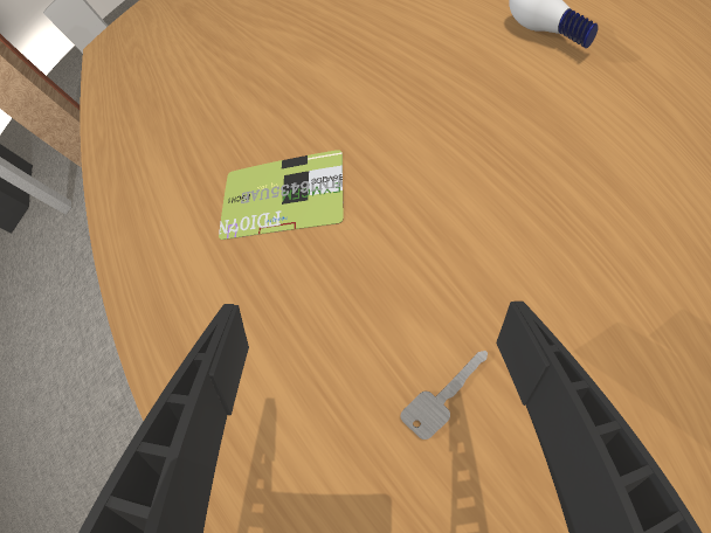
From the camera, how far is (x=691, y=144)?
163mm

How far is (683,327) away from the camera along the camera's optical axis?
136mm

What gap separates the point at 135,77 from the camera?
335mm

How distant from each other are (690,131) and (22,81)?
5.540 feet

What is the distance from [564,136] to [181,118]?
31.5cm

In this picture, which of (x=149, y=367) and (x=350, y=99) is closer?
(x=149, y=367)

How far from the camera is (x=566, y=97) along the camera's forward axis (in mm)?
196

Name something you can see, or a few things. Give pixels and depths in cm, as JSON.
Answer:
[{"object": "card", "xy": [283, 195], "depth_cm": 21.5}, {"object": "key", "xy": [434, 406], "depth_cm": 15.7}, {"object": "bulb", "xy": [550, 14], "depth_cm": 18.8}]

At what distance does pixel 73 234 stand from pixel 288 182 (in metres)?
1.570

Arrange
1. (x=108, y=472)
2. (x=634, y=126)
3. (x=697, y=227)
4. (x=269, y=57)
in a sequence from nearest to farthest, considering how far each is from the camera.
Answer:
(x=697, y=227)
(x=634, y=126)
(x=269, y=57)
(x=108, y=472)

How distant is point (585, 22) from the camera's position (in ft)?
0.580

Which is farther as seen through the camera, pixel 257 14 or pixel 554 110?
pixel 257 14

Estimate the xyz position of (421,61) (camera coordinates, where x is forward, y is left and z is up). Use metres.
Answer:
(0.231, -0.051, 0.159)

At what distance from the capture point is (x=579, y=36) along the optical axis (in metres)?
0.186

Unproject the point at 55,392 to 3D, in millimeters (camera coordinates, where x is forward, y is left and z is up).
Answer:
(962, 1222, -513)

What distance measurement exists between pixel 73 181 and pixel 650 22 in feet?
6.910

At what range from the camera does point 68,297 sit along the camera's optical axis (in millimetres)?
1079

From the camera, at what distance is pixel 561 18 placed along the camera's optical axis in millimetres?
185
